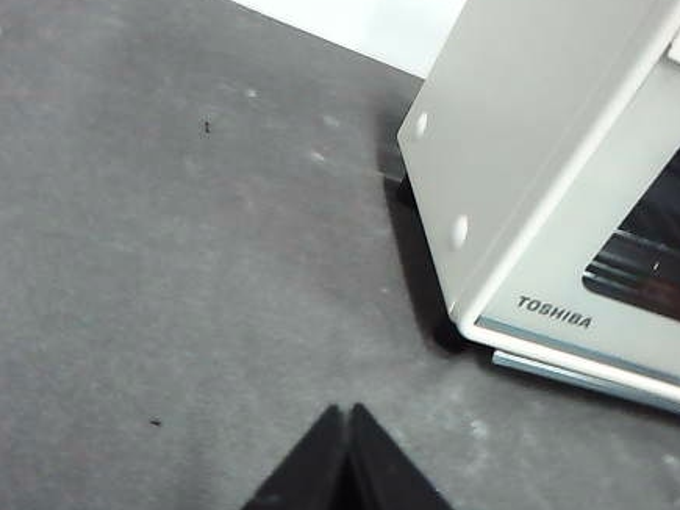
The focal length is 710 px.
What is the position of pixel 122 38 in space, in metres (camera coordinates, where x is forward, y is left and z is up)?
(0.516, 0.157, 0.157)

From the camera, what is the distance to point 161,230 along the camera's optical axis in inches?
13.93

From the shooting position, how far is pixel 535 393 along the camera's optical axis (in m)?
0.38

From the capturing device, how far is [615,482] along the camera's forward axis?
346mm

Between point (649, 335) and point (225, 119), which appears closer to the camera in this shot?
point (649, 335)

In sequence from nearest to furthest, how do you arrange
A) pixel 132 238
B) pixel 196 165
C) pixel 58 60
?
1. pixel 132 238
2. pixel 196 165
3. pixel 58 60

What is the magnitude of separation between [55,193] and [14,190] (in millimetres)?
18

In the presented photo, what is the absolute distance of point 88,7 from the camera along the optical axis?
0.54 meters

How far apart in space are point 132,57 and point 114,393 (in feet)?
1.01

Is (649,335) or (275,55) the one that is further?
(275,55)

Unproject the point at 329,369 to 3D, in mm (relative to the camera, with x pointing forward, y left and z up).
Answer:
(323, 5, -52)

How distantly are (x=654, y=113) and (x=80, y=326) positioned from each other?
0.24 meters

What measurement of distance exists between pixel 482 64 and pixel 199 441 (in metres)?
0.26

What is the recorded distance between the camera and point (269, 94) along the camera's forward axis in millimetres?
550

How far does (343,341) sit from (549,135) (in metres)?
0.14

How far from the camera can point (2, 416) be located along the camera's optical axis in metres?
0.24

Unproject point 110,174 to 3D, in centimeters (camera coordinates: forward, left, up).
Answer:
(37.4, 12.0, 4.2)

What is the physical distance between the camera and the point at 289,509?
0.284 ft

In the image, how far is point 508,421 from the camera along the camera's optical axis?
0.35 metres

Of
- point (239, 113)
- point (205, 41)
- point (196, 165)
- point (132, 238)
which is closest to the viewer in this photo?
point (132, 238)

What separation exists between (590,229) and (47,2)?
16.34 inches

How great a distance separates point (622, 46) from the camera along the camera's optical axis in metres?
0.27

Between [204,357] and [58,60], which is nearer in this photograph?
[204,357]
